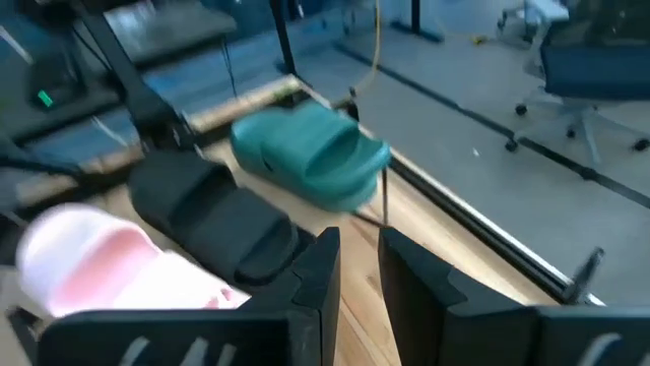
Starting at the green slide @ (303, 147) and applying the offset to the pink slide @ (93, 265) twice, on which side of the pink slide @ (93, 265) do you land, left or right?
left
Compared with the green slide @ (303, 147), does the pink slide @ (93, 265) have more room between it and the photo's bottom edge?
no
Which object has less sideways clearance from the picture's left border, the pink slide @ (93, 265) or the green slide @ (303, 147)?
the pink slide
